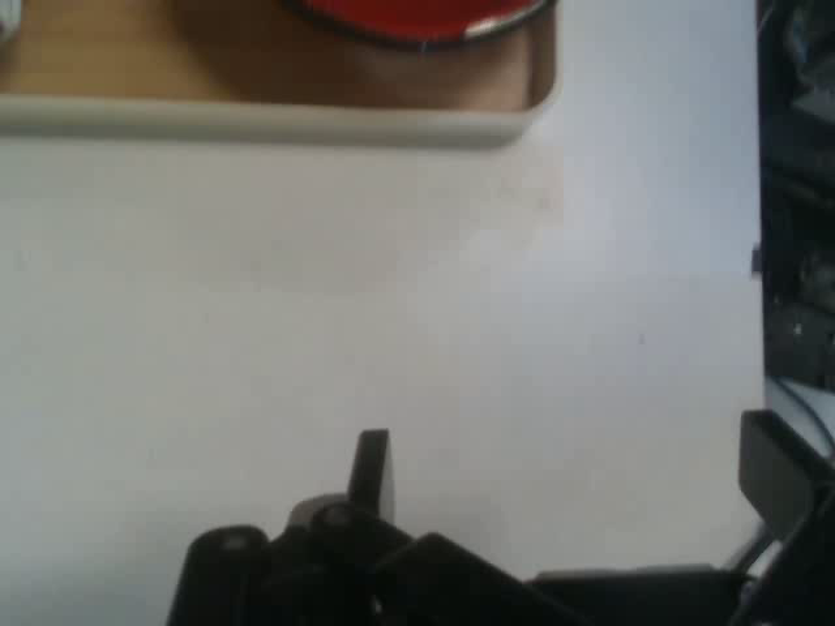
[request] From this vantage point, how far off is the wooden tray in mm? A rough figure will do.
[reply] About 329 millimeters from the camera.
